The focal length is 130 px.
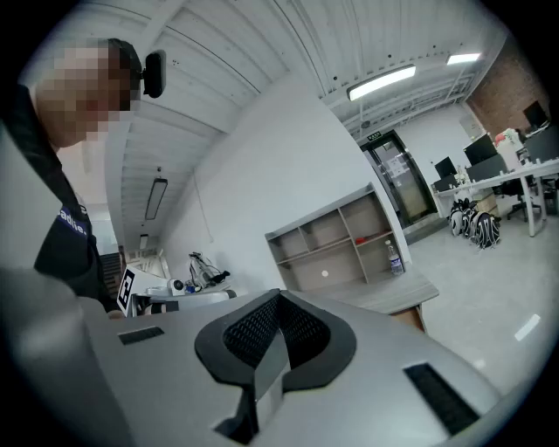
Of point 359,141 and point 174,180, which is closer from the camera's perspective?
point 174,180

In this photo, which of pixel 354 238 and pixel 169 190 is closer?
pixel 354 238

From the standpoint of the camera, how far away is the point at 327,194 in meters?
0.944

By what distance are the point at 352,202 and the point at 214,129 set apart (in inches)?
72.35

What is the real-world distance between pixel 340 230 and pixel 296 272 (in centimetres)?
52.0

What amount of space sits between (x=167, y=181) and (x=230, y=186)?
96.8 centimetres

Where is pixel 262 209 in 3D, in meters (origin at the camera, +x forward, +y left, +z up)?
(1.233, 0.181, 0.133)

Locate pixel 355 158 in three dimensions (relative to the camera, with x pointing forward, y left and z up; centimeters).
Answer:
(81.9, -53.3, 46.6)

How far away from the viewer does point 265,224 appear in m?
1.227

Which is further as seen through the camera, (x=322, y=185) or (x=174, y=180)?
(x=174, y=180)

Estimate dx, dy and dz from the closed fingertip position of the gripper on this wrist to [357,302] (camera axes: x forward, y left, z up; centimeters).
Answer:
(49.5, -42.4, -38.3)

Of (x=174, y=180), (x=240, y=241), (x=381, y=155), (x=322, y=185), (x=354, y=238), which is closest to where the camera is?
(x=354, y=238)

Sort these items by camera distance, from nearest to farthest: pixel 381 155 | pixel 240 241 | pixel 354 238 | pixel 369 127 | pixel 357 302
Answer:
1. pixel 357 302
2. pixel 354 238
3. pixel 240 241
4. pixel 369 127
5. pixel 381 155

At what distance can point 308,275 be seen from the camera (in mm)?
1062

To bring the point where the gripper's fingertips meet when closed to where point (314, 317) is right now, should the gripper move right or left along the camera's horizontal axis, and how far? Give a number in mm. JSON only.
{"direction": "right", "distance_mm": 27}

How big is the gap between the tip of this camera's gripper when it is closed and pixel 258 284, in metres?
1.374

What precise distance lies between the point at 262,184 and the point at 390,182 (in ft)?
10.893

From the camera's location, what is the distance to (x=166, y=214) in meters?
2.525

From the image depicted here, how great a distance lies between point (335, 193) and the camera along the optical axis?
2.990ft

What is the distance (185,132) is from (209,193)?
33.89 inches

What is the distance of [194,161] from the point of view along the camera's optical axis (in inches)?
68.38

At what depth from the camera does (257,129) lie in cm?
120.9

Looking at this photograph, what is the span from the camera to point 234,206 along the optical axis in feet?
4.654

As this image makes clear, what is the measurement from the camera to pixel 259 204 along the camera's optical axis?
49.03 inches

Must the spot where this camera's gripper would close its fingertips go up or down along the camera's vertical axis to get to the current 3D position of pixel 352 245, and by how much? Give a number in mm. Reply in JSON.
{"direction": "down", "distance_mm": 111}

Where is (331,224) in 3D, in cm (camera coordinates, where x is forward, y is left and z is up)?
(95.2, -37.3, -1.2)

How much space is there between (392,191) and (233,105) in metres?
3.715
